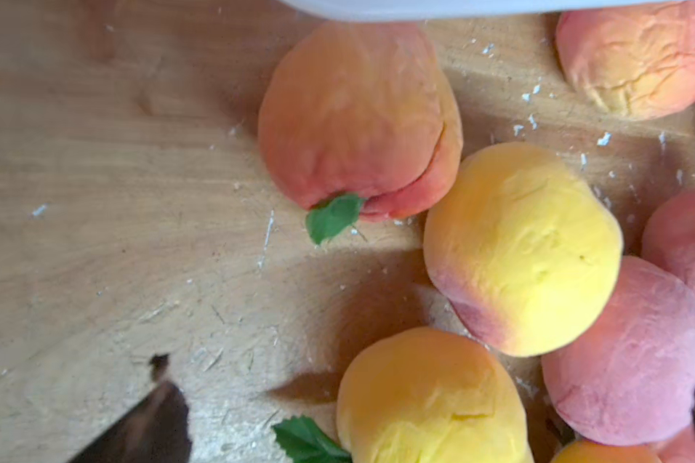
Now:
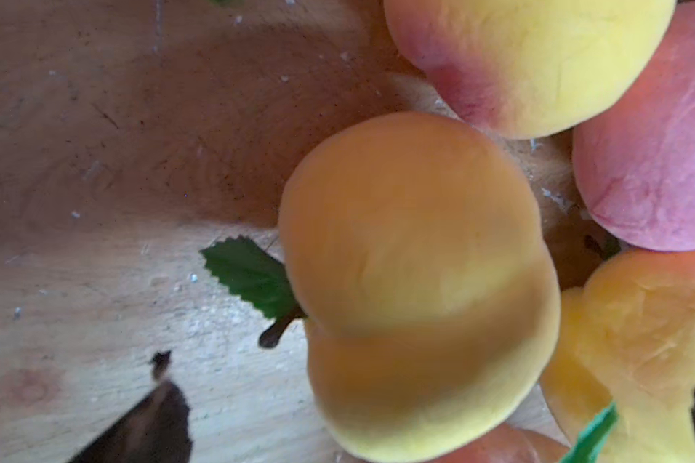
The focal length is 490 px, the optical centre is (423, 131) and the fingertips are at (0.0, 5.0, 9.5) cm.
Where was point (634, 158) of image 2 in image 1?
[588, 373]
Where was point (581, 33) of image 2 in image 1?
[561, 302]
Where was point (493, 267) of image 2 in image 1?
[496, 461]
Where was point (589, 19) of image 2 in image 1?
[566, 294]
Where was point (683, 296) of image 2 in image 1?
out of view
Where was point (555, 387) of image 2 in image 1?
out of view
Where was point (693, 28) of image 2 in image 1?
[628, 283]
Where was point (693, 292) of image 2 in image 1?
out of view
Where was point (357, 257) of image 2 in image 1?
[397, 444]
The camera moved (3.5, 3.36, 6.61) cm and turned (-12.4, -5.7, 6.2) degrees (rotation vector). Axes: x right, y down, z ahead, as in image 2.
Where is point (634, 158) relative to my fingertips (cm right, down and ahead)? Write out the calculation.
Match in image 1: (588, 373)
Lens distortion: small, but non-square pixels can throw off triangulation
Estimated depth: about 14.6 cm
Right of the camera = (x - centre x) * depth / focal length = (634 - 423) * 14.6 / 490 = 6.3 cm
Down from the camera = (y - centre y) * depth / focal length = (158 - 131) * 14.6 / 490 = 0.8 cm
From the fingertips = (right, down, depth) - fingertips = (6.3, 0.8, 14.6) - (0.0, 5.0, 9.5) = (6.3, -4.2, 5.1) cm
Would closing now pinch that exact spot? no
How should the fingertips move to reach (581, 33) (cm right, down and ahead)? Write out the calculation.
Match in image 1: (561, 302)
Lens distortion: small, but non-square pixels can throw off triangulation
Estimated depth: about 11.2 cm
Right of the camera = (x - centre x) * depth / focal length = (581 - 423) * 11.2 / 490 = 3.6 cm
Down from the camera = (y - centre y) * depth / focal length = (33 - 131) * 11.2 / 490 = -2.2 cm
From the fingertips = (right, down, depth) - fingertips = (3.6, -2.2, 11.2) - (0.0, 5.0, 9.5) = (3.6, -7.2, 1.7) cm
Would closing now pinch that exact spot? no
